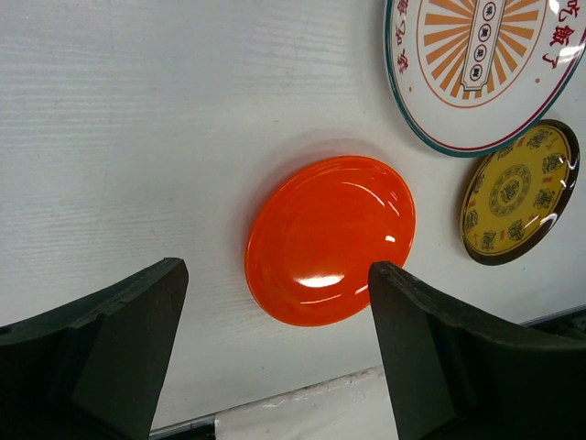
<question>Please say if the red-orange plate seen at (342, 215) is on the left or right of the tool.
Options: left | right</question>
<answer>right</answer>
<question>distance left right from fingers to the cream plate seen at (477, 68)?
Options: 15.3 cm right | 15.3 cm left</question>
<answer>15.3 cm right</answer>
<question>Is the dark yellow plate seen at (519, 190) leftwards compared to the claw?
Options: No | Yes</question>
<answer>No</answer>
<question>Give the along-axis distance from the fingertip plane to the cream plate seen at (477, 68).
Options: 19.3 cm | 29.1 cm</question>
<answer>19.3 cm</answer>
<question>What's the depth of the dark yellow plate seen at (519, 190) in this frame?
Options: 35.9 cm | 62.1 cm | 107.3 cm</question>
<answer>35.9 cm</answer>
